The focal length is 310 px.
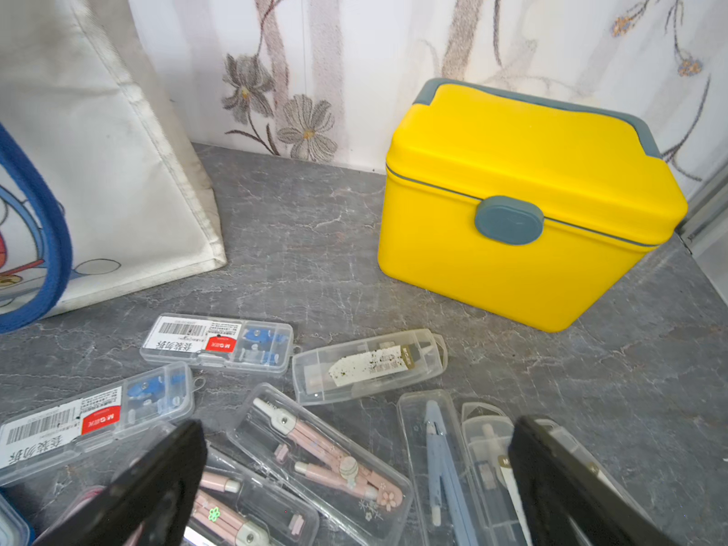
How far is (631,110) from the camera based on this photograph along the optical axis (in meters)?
0.393

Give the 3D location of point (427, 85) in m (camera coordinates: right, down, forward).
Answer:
(0.065, -0.180, 0.314)

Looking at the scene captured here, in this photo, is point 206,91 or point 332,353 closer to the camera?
point 332,353

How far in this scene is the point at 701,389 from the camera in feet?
0.978

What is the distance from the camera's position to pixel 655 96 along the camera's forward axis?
14.97 inches

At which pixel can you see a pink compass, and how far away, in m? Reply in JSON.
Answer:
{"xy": [321, 454], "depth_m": 0.231}

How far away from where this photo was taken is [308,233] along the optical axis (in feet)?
1.288

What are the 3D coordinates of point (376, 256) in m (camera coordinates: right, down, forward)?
(0.014, -0.020, 0.377)

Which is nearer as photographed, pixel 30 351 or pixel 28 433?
pixel 28 433

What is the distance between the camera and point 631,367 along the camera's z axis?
12.07 inches

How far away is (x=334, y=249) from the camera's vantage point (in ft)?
1.243

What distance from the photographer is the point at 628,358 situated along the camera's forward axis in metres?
0.313

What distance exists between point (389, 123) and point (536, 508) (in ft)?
1.477

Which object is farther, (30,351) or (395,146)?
(30,351)

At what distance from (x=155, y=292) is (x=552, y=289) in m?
0.387

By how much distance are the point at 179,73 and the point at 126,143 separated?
0.322 meters

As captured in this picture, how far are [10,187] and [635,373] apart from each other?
0.509 meters

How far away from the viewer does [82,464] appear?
220 millimetres
